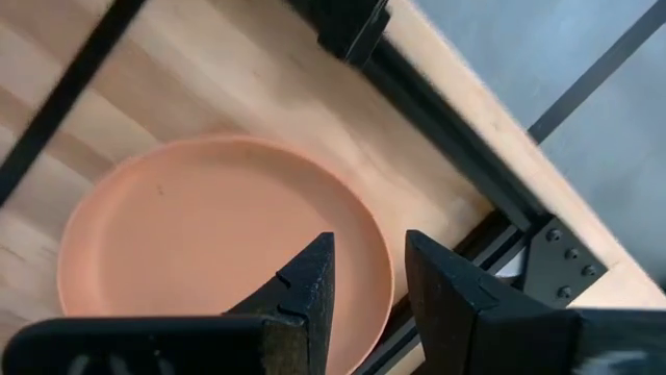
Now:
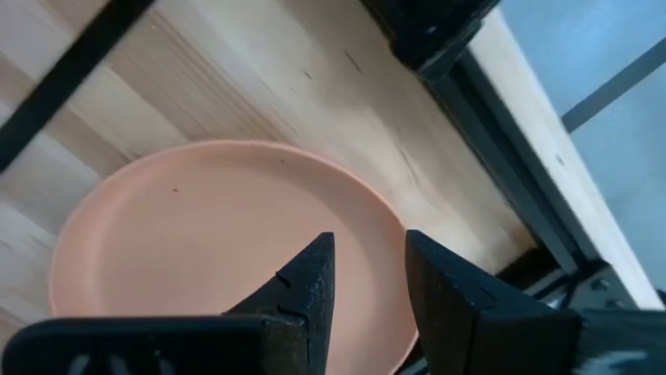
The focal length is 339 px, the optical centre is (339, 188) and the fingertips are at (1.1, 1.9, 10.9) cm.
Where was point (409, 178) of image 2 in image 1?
[362, 156]
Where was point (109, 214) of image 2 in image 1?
[103, 217]
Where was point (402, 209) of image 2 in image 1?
[361, 187]
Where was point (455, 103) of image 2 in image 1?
[386, 84]
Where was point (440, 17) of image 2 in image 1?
[356, 7]
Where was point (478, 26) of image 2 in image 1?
[384, 12]
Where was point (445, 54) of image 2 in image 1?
[361, 39]
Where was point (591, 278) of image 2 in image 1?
[543, 230]
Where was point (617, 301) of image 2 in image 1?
[573, 249]
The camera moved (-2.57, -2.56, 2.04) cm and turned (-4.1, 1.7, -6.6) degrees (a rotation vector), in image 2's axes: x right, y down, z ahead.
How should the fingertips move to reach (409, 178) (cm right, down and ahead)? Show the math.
Match in image 1: (362, 156)
Lens distortion: small
With the camera's turn undone = (362, 156) rotated by (4.1, -1.7, 6.6) degrees = (357, 134)
Parallax in x = 357 − 409 = -52 px
Pixels from centre = 357 − 339 = 18 px
Depth = (focal length × move right − pixels from centre × move ahead) / parallax = (339 × (-2.57) − 18 × 2.04) / (-52) = (-871.23 − 36.72) / (-52) = -907.95 / (-52) = 17.5 cm
Right of the camera = (x − centre x) × depth / focal length = (409 − 339) × 17.5 / 339 = 3.6 cm
Down from the camera = (y − centre y) × depth / focal length = (178 − 188) × 17.5 / 339 = -0.5 cm
From the fingertips = (right, down, depth) − fingertips = (3.6, -0.5, 17.5) − (1.1, 1.9, 10.9) = (2.5, -2.4, 6.6) cm
Would the fingertips close on that exact spot? no
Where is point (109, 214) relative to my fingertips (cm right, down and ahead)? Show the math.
Match in image 1: (103, 217)
Lens distortion: small
With the camera's turn undone = (103, 217) rotated by (4.1, -1.7, 6.6) degrees = (88, 165)
Parallax in y = 165 − 214 = -49 px
Pixels from centre = 165 − 188 = -23 px
Depth = (focal length × move down − pixels from centre × move ahead) / parallax = (339 × (-2.56) − (-23) × 2.04) / (-49) = (-867.84 − (-46.92)) / (-49) = -820.92 / (-49) = 16.8 cm
Right of the camera = (x − centre x) × depth / focal length = (109 − 339) × 16.8 / 339 = -11.4 cm
Down from the camera = (y − centre y) × depth / focal length = (214 − 188) × 16.8 / 339 = 1.3 cm
From the fingertips = (right, down, depth) − fingertips = (-11.4, 1.3, 16.8) − (1.1, 1.9, 10.9) = (-12.5, -0.6, 5.9) cm
Would the fingertips close on that exact spot? no
